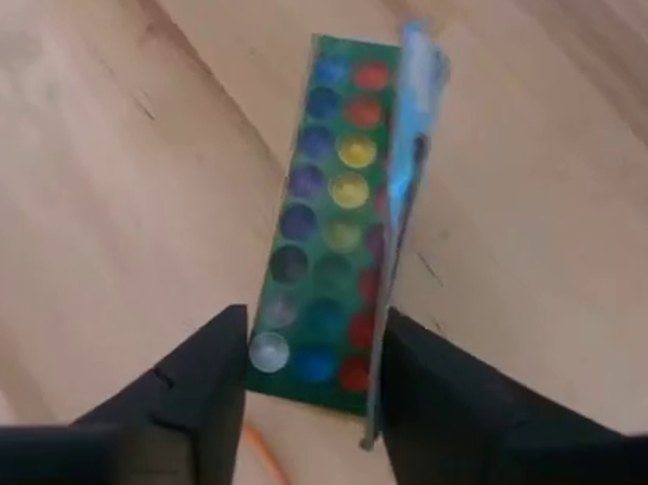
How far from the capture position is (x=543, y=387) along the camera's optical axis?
0.187 metres

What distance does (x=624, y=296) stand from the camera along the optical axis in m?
0.192

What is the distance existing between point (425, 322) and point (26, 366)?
0.151 m

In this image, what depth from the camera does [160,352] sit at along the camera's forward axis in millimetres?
187

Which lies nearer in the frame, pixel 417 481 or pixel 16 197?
pixel 417 481

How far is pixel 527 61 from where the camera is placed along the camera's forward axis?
0.207 meters

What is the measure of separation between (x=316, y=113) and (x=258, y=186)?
0.098m

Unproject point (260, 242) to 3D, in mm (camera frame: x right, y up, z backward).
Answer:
(-25, 0, -194)

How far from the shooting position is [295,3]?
21.1cm

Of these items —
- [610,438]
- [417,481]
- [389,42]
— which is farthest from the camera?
[389,42]

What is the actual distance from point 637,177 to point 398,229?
0.147 metres

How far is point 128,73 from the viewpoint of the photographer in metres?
0.206

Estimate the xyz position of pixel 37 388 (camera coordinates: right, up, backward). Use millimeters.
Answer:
(-109, -56, -184)

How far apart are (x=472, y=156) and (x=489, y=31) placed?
52mm

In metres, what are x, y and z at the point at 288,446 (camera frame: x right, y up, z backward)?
(-0.013, -0.072, -0.182)

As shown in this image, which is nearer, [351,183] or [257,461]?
[351,183]

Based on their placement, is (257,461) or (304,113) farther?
(257,461)

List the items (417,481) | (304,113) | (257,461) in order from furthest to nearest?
(257,461), (304,113), (417,481)

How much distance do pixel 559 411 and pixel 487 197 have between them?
13.8 centimetres

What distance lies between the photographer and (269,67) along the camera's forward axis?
0.206 meters

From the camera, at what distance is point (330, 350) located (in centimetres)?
9.1

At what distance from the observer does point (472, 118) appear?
0.666ft

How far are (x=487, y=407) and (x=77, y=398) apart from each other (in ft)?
0.547
